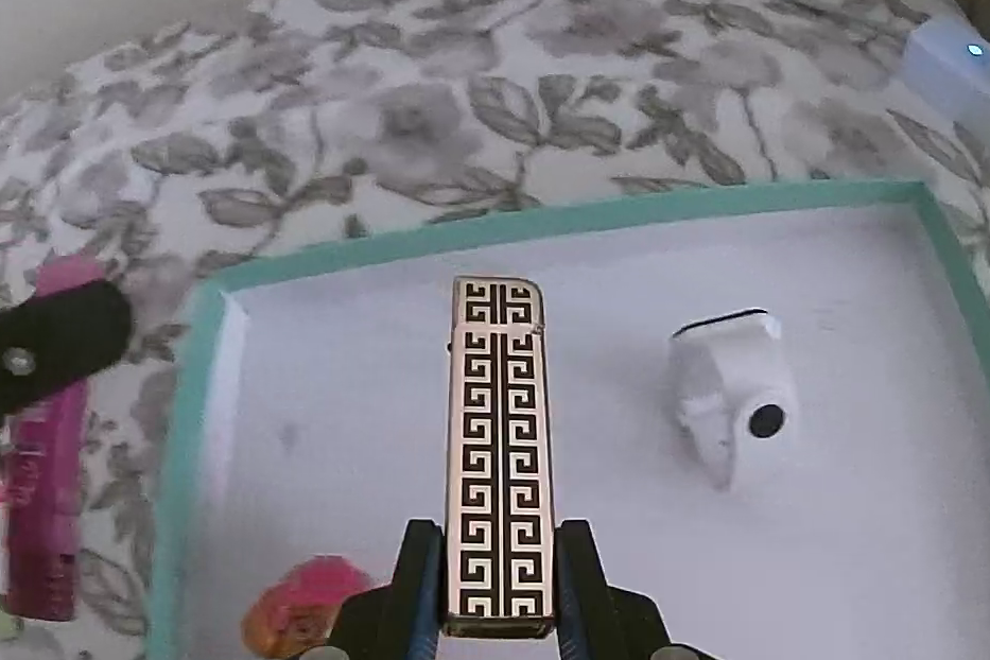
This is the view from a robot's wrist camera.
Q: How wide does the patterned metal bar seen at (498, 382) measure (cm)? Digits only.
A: 1.9
